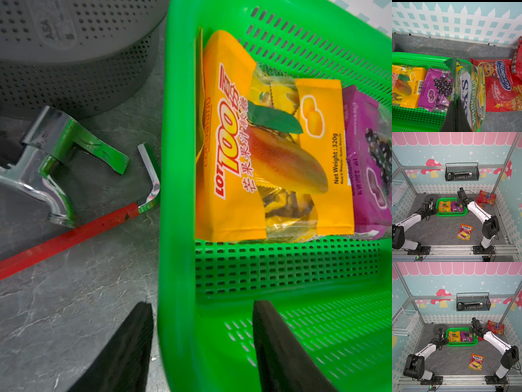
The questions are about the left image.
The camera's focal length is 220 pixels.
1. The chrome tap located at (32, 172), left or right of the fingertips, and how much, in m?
left 0.108
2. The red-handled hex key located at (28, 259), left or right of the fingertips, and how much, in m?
left 0.111
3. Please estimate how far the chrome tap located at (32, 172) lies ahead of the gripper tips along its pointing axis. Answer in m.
0.070
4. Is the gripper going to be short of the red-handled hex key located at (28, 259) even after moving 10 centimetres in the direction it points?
no
